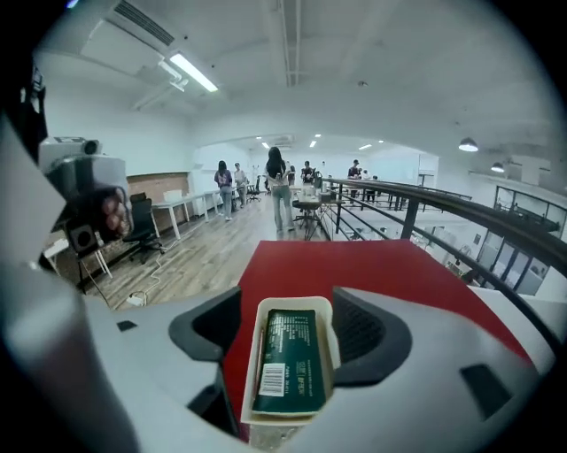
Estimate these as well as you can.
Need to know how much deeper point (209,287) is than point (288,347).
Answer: The depth gap between point (288,347) and the farther point (209,287) is 1.24 m.
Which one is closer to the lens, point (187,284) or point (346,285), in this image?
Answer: Of point (187,284) and point (346,285), nearest the camera position is point (346,285).
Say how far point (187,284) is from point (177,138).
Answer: distance from point (187,284) to point (177,138) is roughly 3.92 m
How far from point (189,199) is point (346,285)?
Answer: Straight-line distance, point (346,285) to point (189,199): 3.39 m.
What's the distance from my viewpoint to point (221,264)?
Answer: Point (221,264) has a depth from the camera of 1.83 m.
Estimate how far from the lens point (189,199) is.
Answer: In this image, the depth of point (189,199) is roughly 2.68 m.
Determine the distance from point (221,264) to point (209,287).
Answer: Between point (221,264) and point (209,287), the distance is 0.47 m.
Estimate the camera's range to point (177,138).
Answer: Along the camera's viewing axis, point (177,138) is 2.79 m out.
